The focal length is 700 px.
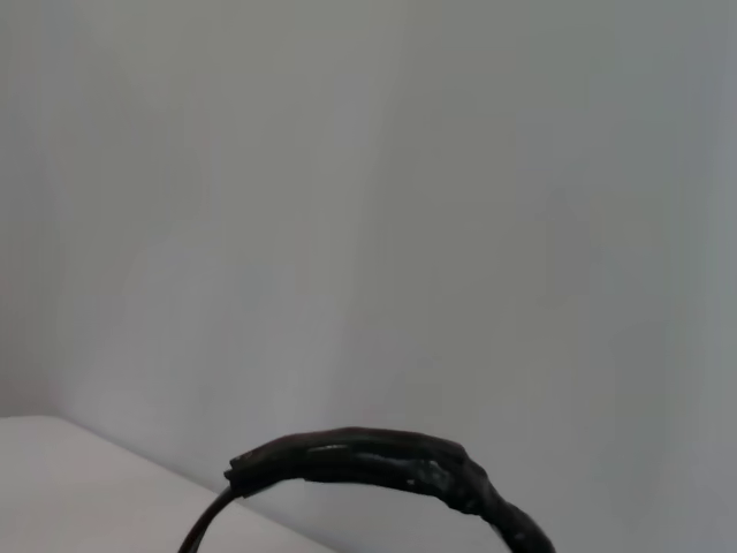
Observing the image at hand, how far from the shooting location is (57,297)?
2.752ft

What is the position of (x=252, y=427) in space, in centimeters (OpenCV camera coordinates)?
(-11.4, 13.9, 64.7)

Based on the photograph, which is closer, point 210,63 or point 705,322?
point 705,322

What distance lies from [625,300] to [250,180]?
1.181 feet

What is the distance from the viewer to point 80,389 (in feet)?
2.653

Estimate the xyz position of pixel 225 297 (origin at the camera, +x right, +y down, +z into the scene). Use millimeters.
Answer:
(-146, 19, 673)

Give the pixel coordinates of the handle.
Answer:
(370, 462)

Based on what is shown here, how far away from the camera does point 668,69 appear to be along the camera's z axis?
17.17 inches

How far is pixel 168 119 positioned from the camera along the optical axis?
723 mm

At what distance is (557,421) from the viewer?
47.9 cm

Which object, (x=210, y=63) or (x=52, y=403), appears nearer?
(x=210, y=63)

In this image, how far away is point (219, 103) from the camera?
0.679 metres

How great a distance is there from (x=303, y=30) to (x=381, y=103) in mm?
113

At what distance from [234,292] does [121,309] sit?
176 mm

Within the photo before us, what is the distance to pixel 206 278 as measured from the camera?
68.8cm

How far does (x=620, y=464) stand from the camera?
45.5 centimetres

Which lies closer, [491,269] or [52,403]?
[491,269]

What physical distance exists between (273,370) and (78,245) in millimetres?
331
